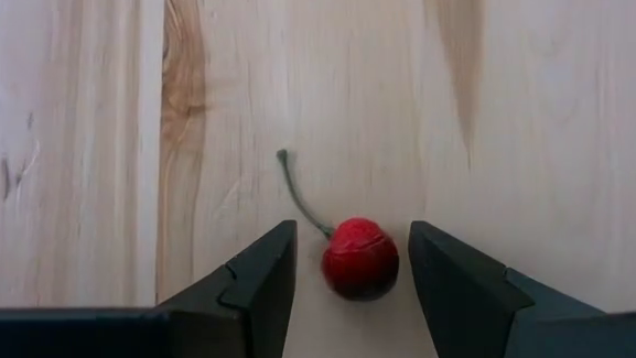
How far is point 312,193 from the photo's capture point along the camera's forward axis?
11.8 centimetres

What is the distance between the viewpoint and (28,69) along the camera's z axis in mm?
126

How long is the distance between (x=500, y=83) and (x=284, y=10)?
82mm

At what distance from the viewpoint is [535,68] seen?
125 mm

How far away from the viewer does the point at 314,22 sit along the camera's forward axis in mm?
129

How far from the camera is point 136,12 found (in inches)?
5.12

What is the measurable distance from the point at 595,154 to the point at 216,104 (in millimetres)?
132

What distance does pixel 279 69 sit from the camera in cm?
12.6

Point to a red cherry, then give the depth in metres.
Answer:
(360, 259), 0.102 metres

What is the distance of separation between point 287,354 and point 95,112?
0.103m

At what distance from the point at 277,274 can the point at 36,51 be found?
123mm

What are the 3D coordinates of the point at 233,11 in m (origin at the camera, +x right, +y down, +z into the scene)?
(-0.031, -0.061, 0.130)

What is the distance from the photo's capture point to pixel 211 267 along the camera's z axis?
4.52 inches

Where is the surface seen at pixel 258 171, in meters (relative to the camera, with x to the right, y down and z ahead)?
(-0.020, -0.003, 0.120)

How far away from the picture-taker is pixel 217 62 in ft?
0.415
